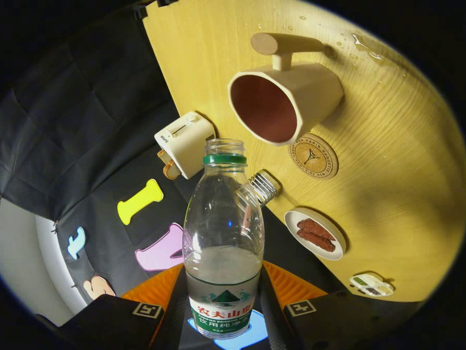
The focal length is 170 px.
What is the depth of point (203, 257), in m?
0.10
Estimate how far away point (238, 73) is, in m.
0.10
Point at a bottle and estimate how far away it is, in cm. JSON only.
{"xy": [224, 232], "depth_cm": 10.2}
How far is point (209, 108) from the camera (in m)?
0.42
